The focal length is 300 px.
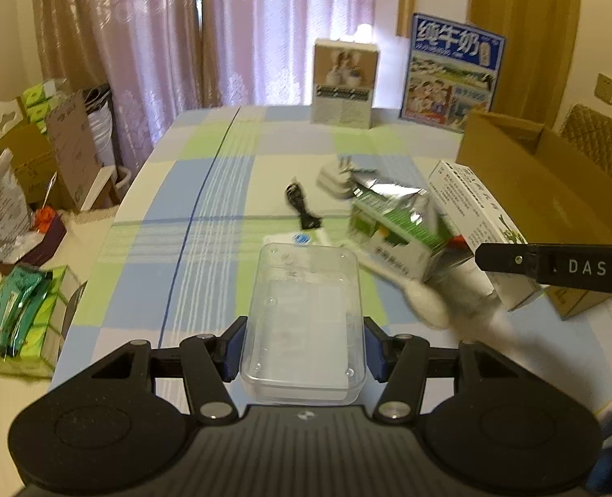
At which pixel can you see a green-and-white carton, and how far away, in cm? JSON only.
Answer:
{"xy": [393, 242], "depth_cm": 31.3}

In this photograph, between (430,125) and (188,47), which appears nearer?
(430,125)

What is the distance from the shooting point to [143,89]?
1226 mm

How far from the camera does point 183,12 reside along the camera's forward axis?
39.49 inches

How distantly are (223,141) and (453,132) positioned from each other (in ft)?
1.758

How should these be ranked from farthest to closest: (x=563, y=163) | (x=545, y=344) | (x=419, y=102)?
(x=419, y=102), (x=563, y=163), (x=545, y=344)

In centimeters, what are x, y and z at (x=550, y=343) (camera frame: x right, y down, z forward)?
(27.9, 10.7, 25.3)

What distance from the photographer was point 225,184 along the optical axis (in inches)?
17.51

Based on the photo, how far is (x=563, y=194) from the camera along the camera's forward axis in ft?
0.849

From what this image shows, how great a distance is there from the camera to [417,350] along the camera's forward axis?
0.092 m

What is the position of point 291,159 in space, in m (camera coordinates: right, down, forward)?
(-0.024, -0.152, 0.505)

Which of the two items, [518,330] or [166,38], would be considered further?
[166,38]

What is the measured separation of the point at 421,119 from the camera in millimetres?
666

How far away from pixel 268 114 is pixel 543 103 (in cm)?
93.0

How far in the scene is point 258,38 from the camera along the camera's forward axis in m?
1.214

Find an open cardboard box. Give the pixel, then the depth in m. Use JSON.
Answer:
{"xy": [557, 180], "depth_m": 0.265}

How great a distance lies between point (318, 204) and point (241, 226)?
0.111 metres

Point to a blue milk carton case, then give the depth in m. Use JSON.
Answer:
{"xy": [454, 71], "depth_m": 0.557}

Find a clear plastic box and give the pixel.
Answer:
(303, 308)

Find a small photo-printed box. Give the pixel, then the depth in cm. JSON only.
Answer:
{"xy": [344, 87], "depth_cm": 55.8}

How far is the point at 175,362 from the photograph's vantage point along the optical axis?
91 mm

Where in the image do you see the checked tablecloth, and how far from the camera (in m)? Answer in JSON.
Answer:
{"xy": [214, 202], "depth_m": 0.414}
